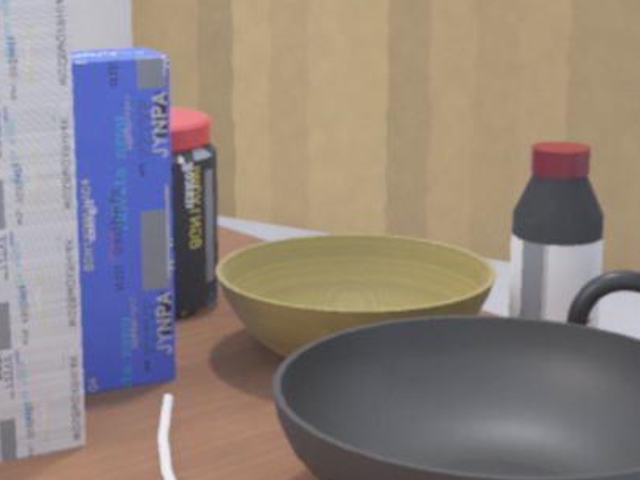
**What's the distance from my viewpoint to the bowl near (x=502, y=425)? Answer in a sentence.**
The bowl near (x=502, y=425) is at a depth of 63.6 cm.

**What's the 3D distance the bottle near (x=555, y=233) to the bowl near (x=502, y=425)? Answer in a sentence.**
The distance from the bottle near (x=555, y=233) to the bowl near (x=502, y=425) is 12.2 cm.

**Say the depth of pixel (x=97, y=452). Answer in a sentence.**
From the viewpoint of this photo, pixel (x=97, y=452) is 62.9 cm away.

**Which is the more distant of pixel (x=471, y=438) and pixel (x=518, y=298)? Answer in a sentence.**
For pixel (x=471, y=438) versus pixel (x=518, y=298), the deeper object is pixel (x=518, y=298).

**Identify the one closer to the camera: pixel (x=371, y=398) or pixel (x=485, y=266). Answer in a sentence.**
Of pixel (x=371, y=398) and pixel (x=485, y=266), the one in front from the camera's view is pixel (x=371, y=398).

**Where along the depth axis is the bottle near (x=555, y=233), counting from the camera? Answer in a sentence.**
Measured from the camera, the bottle near (x=555, y=233) is 71.4 cm away.

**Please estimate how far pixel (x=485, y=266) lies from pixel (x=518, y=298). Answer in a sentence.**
As the crow flies, pixel (x=485, y=266) to pixel (x=518, y=298) is 3.1 cm.

